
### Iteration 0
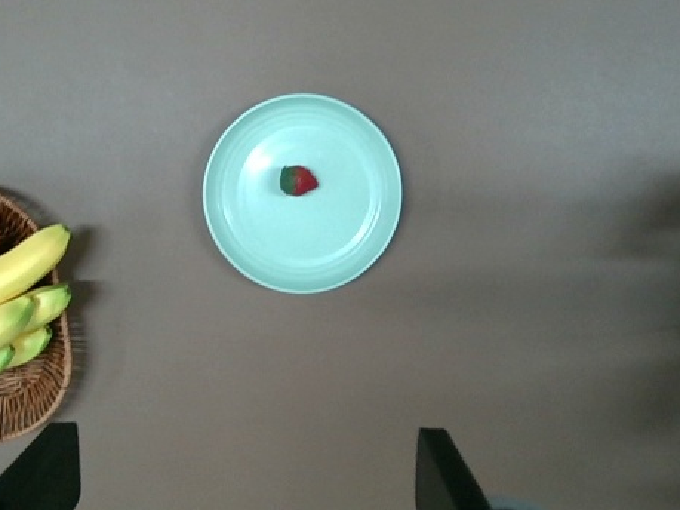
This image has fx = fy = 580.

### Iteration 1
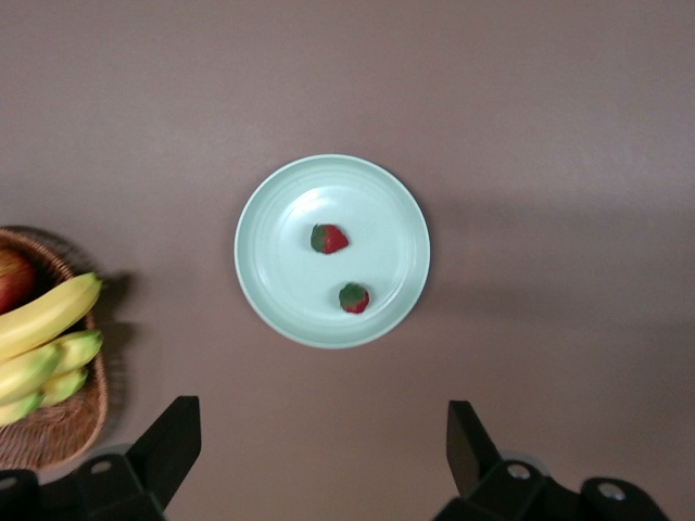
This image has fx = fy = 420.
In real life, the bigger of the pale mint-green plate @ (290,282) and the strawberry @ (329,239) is the pale mint-green plate.
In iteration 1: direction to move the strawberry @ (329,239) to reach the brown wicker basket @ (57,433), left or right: left
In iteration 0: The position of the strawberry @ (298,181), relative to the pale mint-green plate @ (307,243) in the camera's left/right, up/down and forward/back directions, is 0.4 inches to the left, 2.4 inches up and 1.3 inches back.
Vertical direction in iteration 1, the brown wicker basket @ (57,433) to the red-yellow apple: up.
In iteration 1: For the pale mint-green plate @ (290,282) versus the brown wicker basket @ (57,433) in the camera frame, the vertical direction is up.
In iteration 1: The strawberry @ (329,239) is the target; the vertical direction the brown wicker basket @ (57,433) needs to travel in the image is up.
